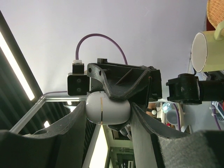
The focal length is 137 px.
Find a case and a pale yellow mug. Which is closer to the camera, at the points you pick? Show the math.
Case: at (108, 107), depth ≈ 12.2 cm
Pale yellow mug: at (206, 50), depth ≈ 25.4 cm
Compare the depths: 12.2 < 25.4
Answer: case
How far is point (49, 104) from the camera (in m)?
2.77
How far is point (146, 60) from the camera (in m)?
0.71
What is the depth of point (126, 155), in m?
4.40
